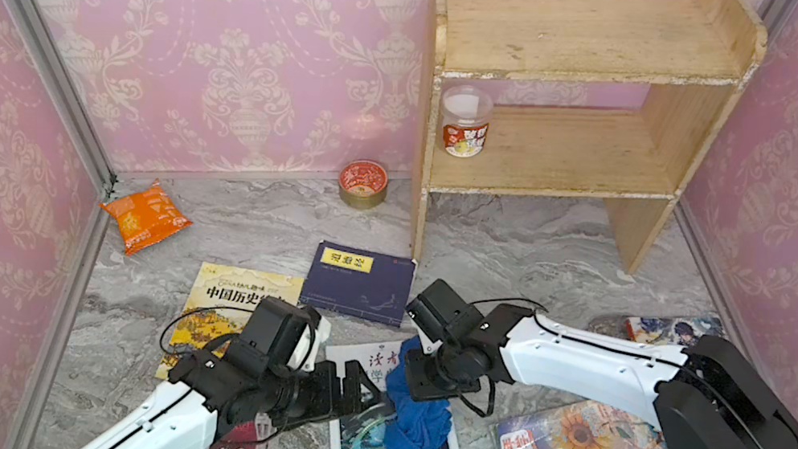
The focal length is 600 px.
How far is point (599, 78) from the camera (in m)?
0.762
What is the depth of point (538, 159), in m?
0.967
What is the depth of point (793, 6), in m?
0.946
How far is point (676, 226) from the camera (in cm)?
115.9
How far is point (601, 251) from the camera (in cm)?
111.3
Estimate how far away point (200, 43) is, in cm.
104.6
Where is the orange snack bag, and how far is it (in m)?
(145, 218), 1.117 m
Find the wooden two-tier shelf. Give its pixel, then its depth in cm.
(693, 49), 79.1 cm
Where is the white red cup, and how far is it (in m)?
(467, 111), 0.945 m
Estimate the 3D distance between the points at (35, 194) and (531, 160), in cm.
83.9
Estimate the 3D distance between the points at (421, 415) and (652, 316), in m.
0.452
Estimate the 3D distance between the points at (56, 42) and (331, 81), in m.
0.482
